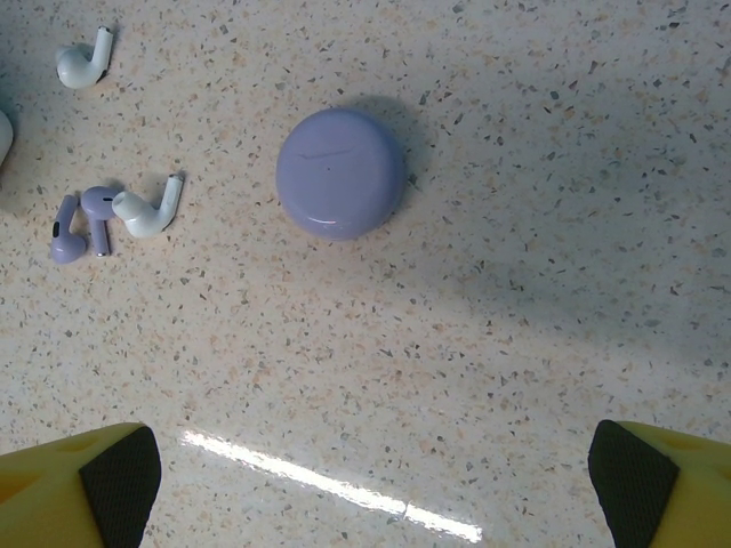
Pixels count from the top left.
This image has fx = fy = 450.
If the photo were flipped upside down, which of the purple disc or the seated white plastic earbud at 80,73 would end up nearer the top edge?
The purple disc
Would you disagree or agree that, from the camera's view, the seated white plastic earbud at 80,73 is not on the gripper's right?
Agree
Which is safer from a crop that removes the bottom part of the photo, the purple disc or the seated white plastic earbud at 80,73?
The seated white plastic earbud
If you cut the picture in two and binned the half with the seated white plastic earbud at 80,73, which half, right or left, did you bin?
Left
